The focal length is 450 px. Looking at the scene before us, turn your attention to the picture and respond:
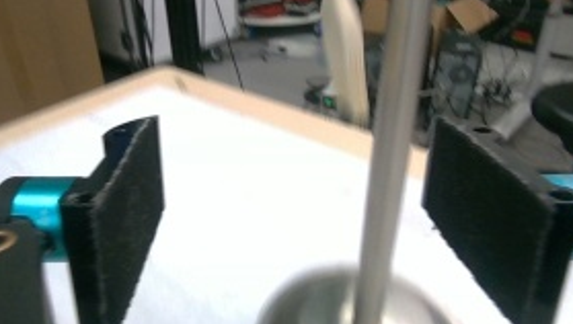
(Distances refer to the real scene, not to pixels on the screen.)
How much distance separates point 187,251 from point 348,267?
0.457 feet

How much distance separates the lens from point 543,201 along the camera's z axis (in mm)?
72

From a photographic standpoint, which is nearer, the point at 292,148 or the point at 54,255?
the point at 54,255

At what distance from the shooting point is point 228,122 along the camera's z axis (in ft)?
1.977

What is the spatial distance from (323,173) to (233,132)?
5.67 inches

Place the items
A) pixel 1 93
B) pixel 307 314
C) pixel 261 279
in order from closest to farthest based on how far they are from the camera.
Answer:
pixel 307 314 < pixel 261 279 < pixel 1 93

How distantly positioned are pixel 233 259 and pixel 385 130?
215mm

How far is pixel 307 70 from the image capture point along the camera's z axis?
98.66 inches

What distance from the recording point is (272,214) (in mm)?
441

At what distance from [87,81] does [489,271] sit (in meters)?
2.128

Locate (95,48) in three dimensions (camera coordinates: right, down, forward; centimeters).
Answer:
(-86.7, -51.7, 193.0)

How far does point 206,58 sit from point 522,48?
1801 mm

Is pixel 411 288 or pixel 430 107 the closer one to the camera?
pixel 411 288

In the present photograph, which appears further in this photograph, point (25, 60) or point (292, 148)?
point (25, 60)

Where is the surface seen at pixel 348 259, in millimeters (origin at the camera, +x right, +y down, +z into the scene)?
(51, 82, 392)

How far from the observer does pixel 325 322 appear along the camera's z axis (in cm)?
33.0

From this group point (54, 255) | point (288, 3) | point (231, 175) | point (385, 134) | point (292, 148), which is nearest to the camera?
point (54, 255)

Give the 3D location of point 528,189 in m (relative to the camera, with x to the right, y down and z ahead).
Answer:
(0.039, 0.004, 0.075)

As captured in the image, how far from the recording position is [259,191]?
1.543ft

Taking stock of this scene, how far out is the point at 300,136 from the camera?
0.578m

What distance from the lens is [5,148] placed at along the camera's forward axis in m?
0.550

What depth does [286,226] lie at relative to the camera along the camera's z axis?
426 mm

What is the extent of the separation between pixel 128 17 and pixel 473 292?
212.9cm
